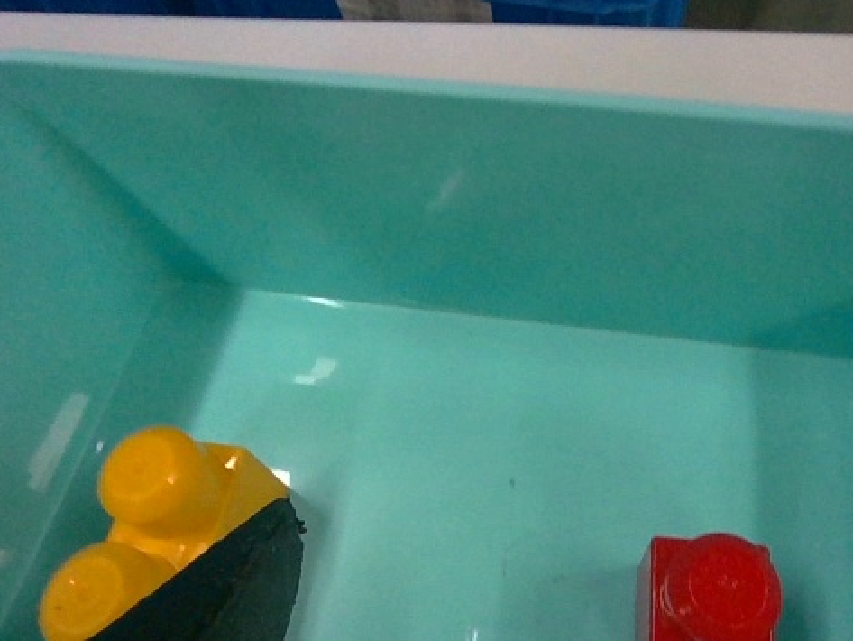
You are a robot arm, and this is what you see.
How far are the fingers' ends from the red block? 2.9 inches
